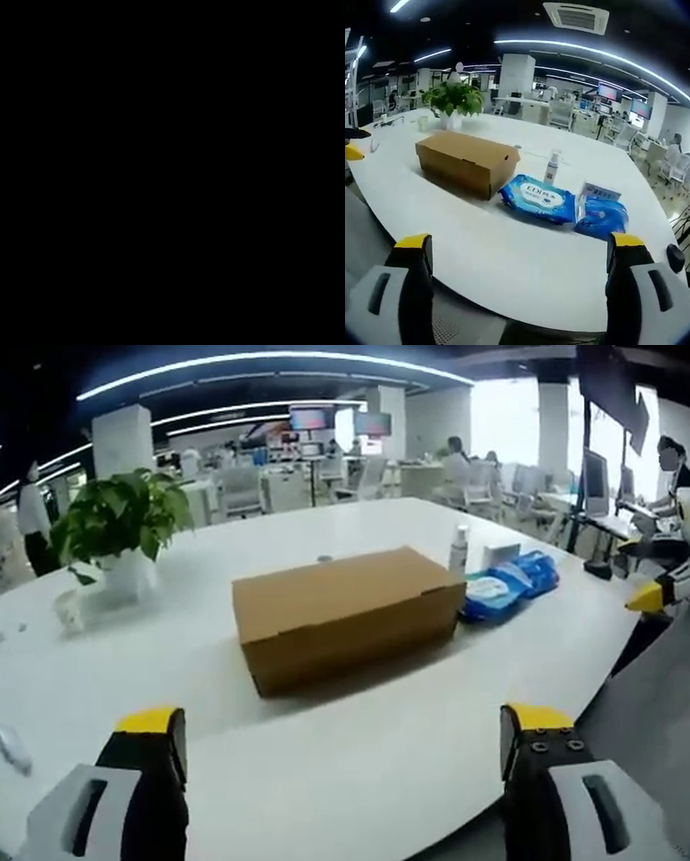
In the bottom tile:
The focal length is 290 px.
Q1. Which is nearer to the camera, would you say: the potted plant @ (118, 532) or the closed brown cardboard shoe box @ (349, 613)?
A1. closed brown cardboard shoe box

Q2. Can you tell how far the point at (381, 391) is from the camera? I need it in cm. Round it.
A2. 512

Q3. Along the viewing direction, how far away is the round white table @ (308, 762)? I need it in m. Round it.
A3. 0.25

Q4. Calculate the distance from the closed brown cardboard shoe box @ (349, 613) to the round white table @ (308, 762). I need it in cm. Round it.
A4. 17

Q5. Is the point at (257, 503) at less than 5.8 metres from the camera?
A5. yes

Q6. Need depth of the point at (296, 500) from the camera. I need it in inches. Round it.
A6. 124

